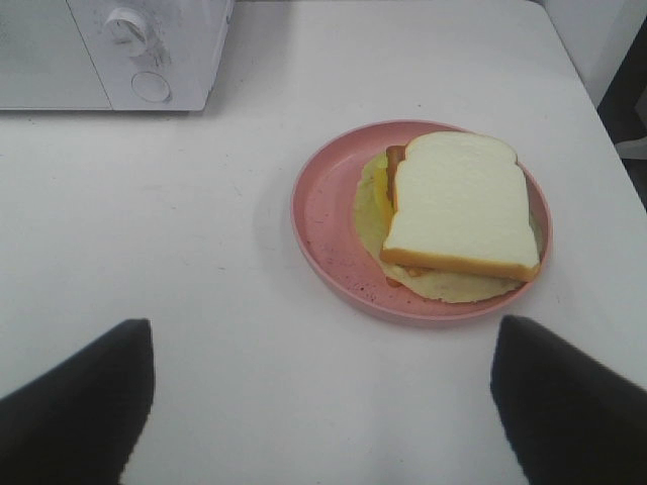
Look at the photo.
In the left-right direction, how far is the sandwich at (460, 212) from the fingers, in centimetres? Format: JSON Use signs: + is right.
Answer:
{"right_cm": 10.9}
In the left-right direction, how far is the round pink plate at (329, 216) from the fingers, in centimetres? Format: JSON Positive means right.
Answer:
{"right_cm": 1.2}
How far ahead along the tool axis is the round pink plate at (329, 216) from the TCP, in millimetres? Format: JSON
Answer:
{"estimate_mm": 315}
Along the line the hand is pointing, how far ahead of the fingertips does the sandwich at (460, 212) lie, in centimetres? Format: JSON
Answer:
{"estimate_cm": 25.7}
